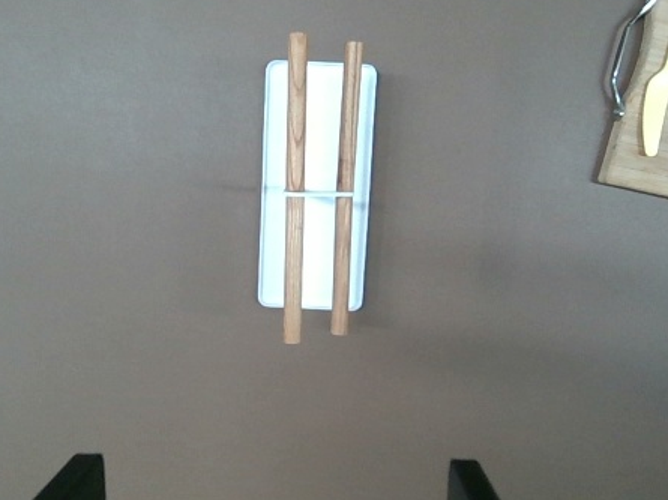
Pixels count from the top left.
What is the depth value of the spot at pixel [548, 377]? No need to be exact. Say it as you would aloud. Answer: Sixty-one centimetres.
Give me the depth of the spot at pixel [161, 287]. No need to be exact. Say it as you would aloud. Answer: Fifty-nine centimetres.
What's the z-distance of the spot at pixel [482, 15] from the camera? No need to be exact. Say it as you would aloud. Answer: Fifty-six centimetres.
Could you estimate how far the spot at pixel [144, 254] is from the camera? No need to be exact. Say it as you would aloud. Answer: Fifty-eight centimetres.
